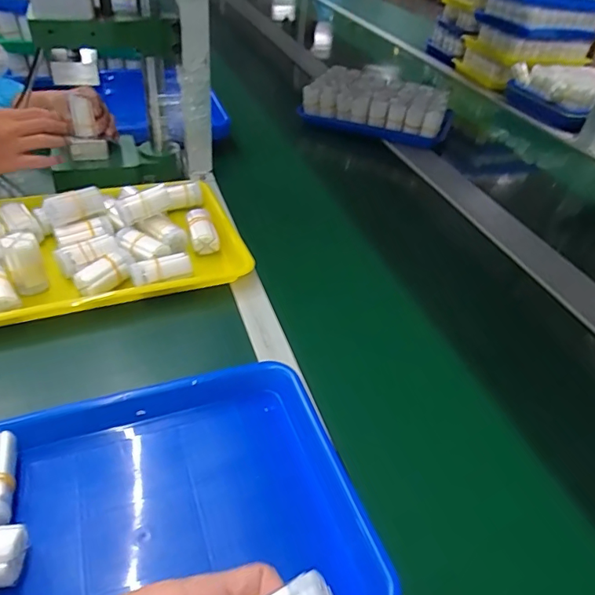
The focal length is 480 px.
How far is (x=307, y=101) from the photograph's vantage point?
1059 mm

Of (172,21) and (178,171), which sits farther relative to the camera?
(178,171)

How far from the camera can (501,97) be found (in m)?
1.455

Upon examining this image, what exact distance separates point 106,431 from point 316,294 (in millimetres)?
990

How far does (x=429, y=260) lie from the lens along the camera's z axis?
1254 millimetres

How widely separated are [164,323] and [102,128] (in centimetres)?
37.8

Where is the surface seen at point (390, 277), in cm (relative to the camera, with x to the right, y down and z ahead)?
(25.5, -5.5, 131.0)

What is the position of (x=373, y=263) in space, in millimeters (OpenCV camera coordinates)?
(207, -93, 1304)

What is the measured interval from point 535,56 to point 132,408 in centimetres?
149.9

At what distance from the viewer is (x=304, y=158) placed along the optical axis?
1141 mm

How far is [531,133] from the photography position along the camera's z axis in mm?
1354

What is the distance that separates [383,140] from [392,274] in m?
0.384

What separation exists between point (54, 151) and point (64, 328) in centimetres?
27.0

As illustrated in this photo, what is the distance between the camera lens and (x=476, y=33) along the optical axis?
4.891ft

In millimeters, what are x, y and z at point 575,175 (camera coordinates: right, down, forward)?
(727, -319, 1247)

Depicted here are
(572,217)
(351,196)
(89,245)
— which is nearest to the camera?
(89,245)

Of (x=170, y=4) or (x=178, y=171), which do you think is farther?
(x=178, y=171)

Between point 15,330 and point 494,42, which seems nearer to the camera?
point 15,330

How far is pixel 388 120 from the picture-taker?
3.361 feet

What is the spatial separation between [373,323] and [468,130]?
2.408 ft

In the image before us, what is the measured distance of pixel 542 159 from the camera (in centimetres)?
132.9

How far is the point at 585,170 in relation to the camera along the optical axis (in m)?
1.239

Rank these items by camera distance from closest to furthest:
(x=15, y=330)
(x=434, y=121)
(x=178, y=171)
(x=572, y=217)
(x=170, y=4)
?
(x=15, y=330) < (x=170, y=4) < (x=178, y=171) < (x=434, y=121) < (x=572, y=217)
